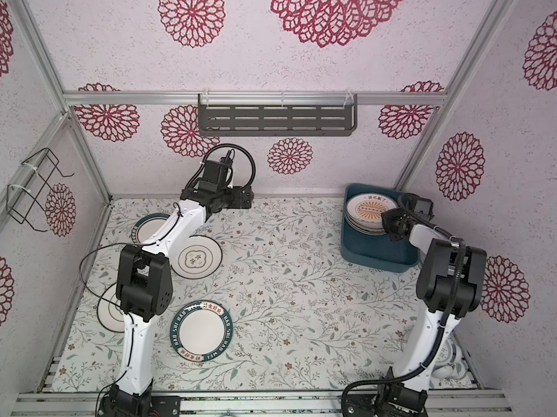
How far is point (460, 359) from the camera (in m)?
0.801
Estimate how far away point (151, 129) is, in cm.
105.6
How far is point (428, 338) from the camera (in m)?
0.613
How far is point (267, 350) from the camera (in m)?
0.857
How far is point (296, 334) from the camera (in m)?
0.883
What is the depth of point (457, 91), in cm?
92.4
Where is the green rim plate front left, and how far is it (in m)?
(200, 339), 0.868 m
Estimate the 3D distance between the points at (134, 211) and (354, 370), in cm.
92.4
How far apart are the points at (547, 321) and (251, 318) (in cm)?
69.5
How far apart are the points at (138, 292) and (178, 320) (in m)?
0.363
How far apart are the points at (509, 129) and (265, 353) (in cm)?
85.8
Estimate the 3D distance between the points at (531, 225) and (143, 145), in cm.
113.5
